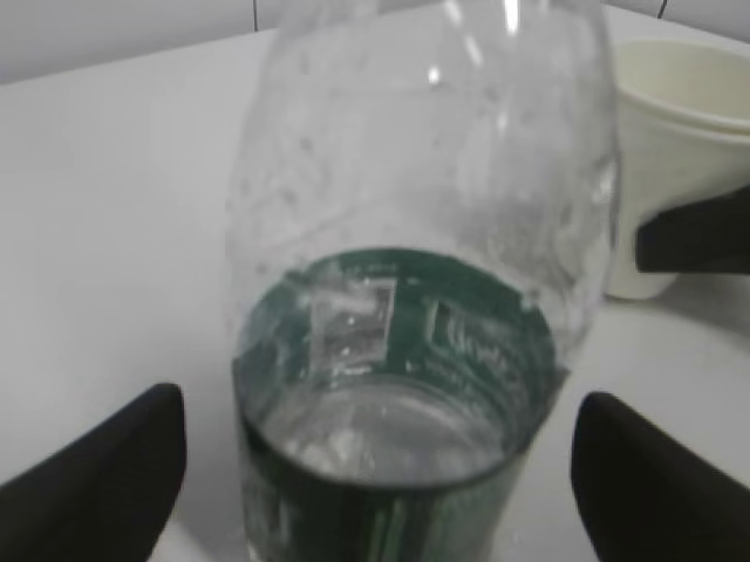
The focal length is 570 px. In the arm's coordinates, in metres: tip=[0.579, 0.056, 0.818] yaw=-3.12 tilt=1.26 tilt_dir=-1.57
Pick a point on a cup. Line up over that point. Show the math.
Cup: at (683, 90)
Spot straight below the gripper: (372, 545)
Offset right in the picture ≈ 0.127 m
Offset up in the picture ≈ 0.162 m
Picture right, in the arm's axes = (cos(yaw), sin(yaw)) = (cos(-3.12), sin(-3.12)) = (-1.000, -0.022)
Picture up, in the arm's axes = (-sin(yaw), cos(yaw)) = (0.022, -1.000)
Move = offset right × picture right + offset up × picture up = 0.127 × (-1.000, -0.022) + 0.162 × (0.022, -1.000) = (-0.123, -0.165) m
New position = tip + move = (0.579, 0.056) + (-0.123, -0.165) = (0.456, -0.109) m
Length of the move = √((-0.123)² + (-0.165)²) = 0.206 m
Lined up to begin with (within 0.02 m)? 0.206 ≥ 0.02, so no
